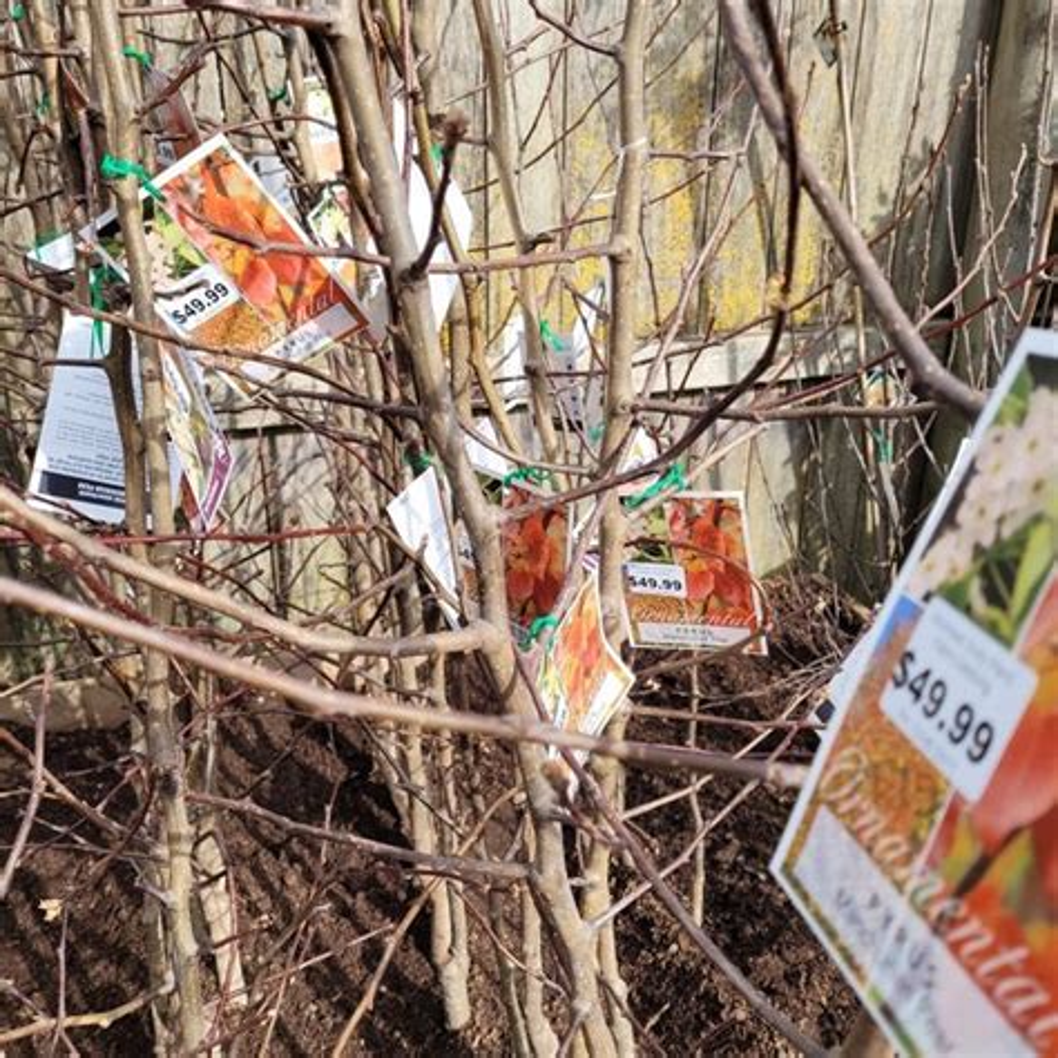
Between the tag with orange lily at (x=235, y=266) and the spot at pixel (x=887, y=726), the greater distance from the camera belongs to the tag with orange lily at (x=235, y=266).
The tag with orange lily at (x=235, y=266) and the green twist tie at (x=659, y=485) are 0.298 m apart.
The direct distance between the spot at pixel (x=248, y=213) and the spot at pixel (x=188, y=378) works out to 0.105 m.
